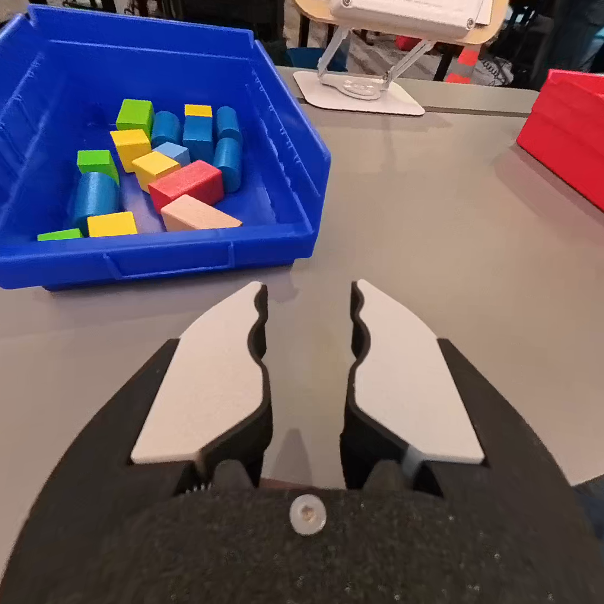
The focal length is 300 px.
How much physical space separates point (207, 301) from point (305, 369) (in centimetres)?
9.3

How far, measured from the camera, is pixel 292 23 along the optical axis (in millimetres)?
3692

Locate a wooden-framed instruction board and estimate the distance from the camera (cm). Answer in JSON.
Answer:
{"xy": [392, 22], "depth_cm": 41.0}

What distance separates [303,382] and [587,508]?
323 millimetres

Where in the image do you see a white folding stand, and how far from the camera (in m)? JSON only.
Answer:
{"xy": [361, 92], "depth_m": 0.543}

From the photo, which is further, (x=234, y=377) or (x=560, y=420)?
(x=560, y=420)

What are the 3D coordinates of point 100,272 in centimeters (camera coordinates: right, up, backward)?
(-13.1, 1.9, -20.1)

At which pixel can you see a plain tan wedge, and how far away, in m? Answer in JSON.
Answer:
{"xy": [196, 216], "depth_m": 0.246}

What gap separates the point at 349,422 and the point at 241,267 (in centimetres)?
20.7

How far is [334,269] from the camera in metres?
0.275

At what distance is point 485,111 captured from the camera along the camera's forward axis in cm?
60.1

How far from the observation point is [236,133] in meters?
0.350

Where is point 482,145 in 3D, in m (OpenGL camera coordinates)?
(0.297, 0.258, -0.490)

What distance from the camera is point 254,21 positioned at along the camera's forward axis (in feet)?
4.678

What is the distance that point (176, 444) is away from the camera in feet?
0.210

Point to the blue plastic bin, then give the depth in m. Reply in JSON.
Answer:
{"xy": [171, 262], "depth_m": 0.209}

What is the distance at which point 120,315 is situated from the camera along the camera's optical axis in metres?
0.220

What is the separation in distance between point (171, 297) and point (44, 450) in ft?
0.377

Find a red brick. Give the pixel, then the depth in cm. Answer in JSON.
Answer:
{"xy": [187, 183], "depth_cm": 27.1}

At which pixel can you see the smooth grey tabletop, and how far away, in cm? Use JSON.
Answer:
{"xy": [438, 219], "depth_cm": 34.3}

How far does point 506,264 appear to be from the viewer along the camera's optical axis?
1.010ft

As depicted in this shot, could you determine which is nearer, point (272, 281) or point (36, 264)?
point (36, 264)

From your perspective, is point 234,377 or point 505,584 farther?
point 234,377
